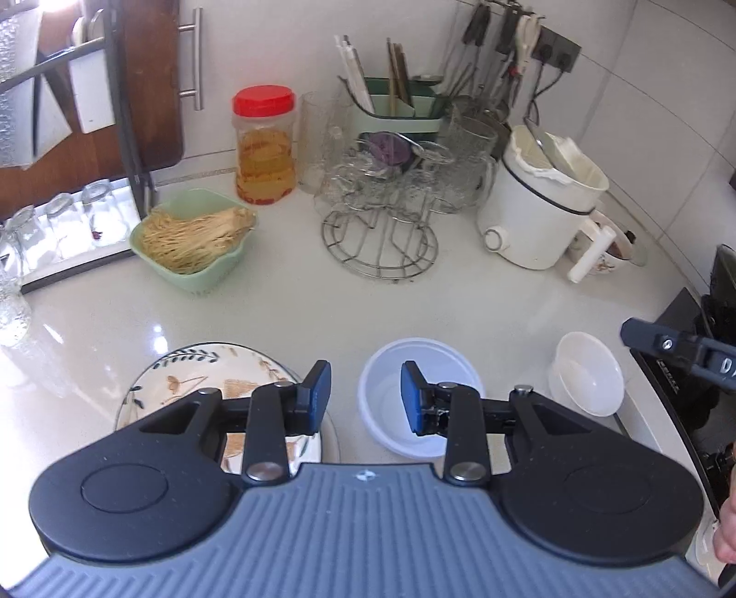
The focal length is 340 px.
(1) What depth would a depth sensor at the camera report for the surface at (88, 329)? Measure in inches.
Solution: 12.4 in
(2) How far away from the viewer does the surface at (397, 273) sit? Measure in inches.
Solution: 18.2 in
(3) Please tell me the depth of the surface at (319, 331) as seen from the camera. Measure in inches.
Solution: 15.1 in
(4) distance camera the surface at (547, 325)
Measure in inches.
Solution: 17.7 in
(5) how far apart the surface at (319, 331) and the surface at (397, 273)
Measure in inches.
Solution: 5.5 in
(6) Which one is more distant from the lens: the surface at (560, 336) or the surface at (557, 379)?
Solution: The surface at (560, 336)
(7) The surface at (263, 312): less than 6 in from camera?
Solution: No
